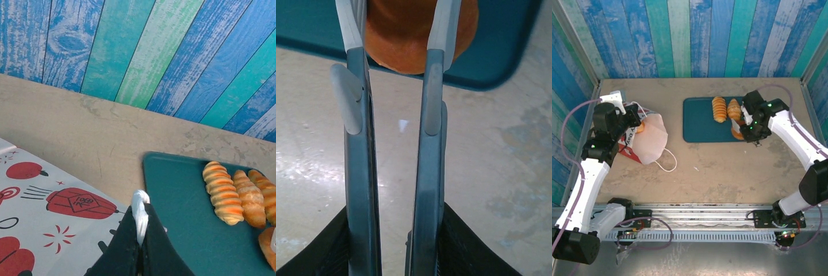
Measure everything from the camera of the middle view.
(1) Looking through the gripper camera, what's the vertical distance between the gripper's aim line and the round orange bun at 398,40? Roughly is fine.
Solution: 62 millimetres up
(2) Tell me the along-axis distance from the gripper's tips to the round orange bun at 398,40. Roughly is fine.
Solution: 71 millimetres
